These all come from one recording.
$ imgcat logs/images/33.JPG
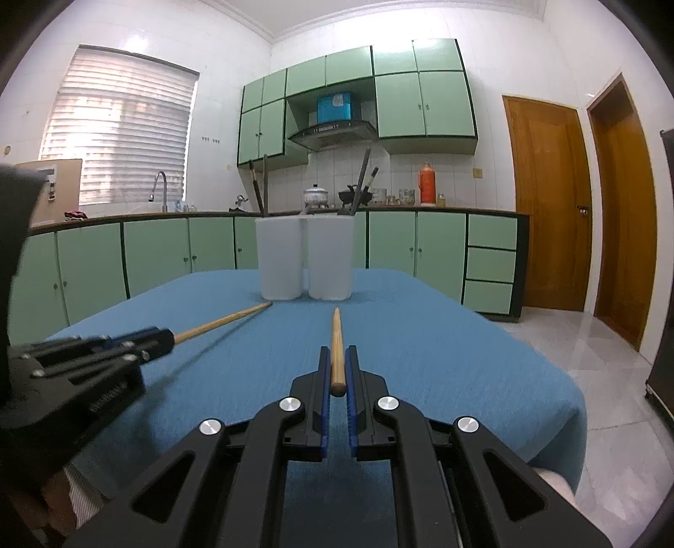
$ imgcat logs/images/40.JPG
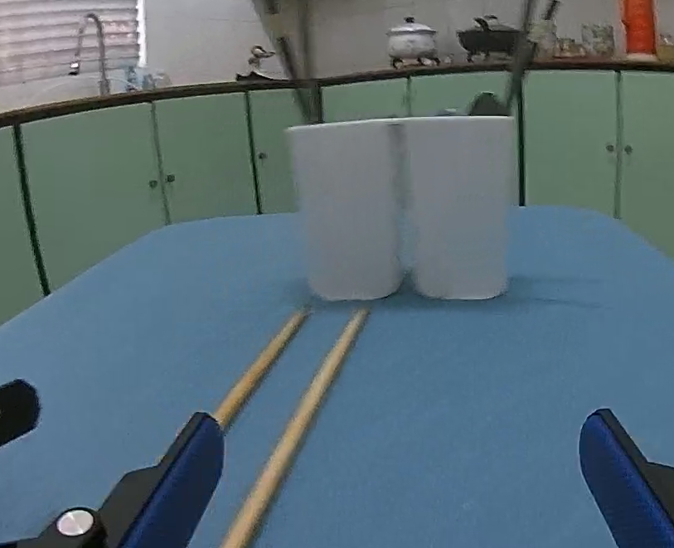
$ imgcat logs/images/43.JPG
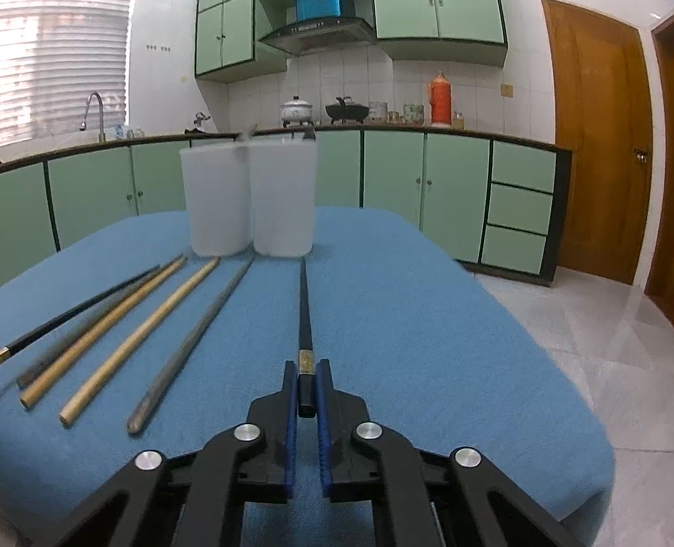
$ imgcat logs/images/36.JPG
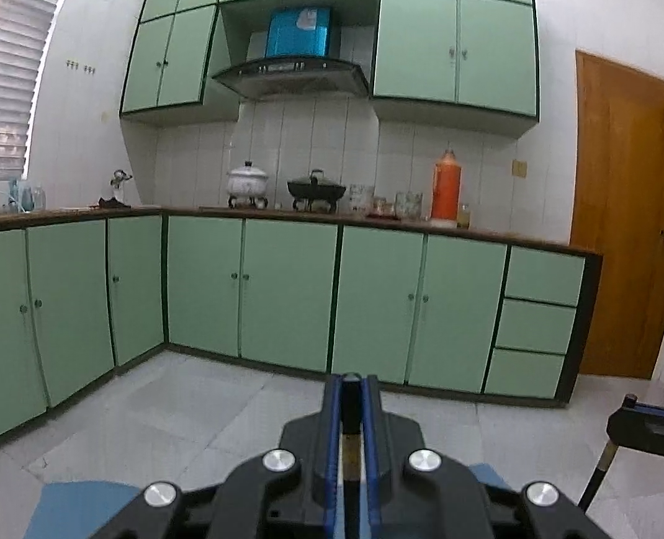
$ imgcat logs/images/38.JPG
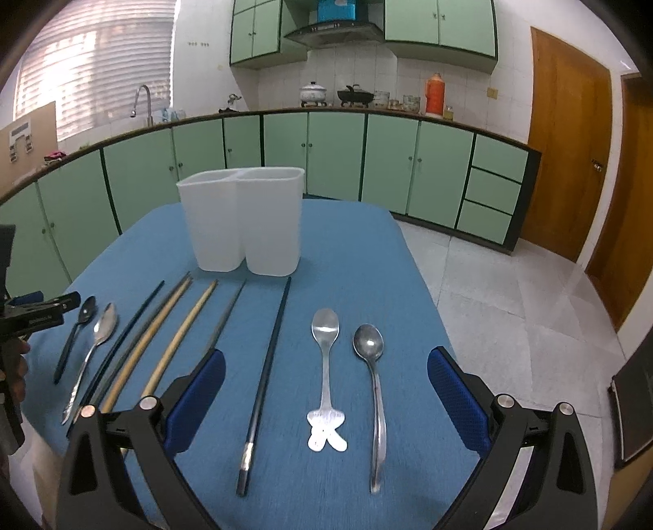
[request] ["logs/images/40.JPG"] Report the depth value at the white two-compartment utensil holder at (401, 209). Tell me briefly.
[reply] 13.8 in, roughly.
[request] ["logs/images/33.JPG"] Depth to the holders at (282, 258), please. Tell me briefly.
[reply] Close to 14.8 in.
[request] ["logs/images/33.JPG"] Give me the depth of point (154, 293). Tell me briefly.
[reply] Roughly 16.4 in.
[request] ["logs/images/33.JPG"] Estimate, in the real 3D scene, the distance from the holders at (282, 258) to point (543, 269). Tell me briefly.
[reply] Estimated: 97.2 in.
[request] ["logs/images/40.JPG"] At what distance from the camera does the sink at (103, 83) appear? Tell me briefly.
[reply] Estimated at 73.4 in.
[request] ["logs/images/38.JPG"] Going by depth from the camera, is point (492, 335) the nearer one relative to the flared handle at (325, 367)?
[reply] No
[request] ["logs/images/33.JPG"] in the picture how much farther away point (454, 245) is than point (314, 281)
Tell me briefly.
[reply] Around 50.3 in deeper.
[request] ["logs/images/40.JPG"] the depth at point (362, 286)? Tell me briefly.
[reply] Estimated at 14.1 in.
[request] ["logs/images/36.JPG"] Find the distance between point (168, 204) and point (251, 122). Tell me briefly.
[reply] Looks like 32.1 in.
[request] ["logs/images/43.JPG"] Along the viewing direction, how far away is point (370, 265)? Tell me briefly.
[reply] It's roughly 12.6 in from the lens.
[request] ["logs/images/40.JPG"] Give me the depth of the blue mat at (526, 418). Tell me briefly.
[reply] Roughly 8.0 in from the viewpoint.
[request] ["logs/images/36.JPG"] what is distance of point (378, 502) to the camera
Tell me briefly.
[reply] Maybe 2.7 in.
